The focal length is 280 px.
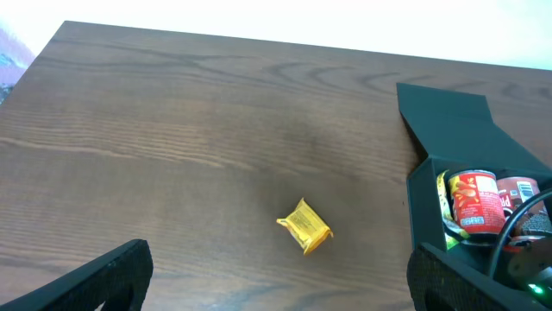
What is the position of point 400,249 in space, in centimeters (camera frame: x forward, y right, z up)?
(44.3, 19.5, -14.8)

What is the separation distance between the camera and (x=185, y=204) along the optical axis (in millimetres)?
461

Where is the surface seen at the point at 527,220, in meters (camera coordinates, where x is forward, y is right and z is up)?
(0.407, 0.366, -0.095)

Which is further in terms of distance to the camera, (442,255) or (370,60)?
(370,60)

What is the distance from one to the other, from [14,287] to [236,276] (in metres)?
0.309

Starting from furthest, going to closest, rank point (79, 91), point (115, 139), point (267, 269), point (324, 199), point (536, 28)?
point (536, 28), point (79, 91), point (115, 139), point (324, 199), point (267, 269)

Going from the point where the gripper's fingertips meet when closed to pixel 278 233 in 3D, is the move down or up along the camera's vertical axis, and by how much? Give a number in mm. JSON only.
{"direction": "down", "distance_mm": 90}

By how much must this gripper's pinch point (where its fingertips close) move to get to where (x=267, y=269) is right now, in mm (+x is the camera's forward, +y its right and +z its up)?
(322, -14, -137)

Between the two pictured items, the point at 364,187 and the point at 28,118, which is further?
the point at 28,118

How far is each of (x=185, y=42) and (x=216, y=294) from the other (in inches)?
21.42

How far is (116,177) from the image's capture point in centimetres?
47.8

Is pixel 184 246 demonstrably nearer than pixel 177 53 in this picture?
Yes

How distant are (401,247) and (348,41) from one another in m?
0.475

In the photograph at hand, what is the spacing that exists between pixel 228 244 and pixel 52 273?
0.255 metres

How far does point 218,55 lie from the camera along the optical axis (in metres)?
0.639

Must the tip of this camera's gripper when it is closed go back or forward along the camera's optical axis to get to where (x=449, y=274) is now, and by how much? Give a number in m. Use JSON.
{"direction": "back", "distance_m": 0.023}

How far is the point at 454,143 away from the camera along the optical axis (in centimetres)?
47.5

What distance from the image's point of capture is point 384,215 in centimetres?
47.0

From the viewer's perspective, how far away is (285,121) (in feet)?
1.824

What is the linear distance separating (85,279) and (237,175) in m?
0.427

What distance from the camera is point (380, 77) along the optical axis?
0.632 m

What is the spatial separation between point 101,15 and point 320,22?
0.517m

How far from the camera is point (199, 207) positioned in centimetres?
46.0

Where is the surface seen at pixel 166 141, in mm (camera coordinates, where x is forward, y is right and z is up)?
(518, -208, 27)

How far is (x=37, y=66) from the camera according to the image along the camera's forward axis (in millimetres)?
592

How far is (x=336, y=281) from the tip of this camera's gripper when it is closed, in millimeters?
365

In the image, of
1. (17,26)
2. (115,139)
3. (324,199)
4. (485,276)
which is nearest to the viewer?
(485,276)
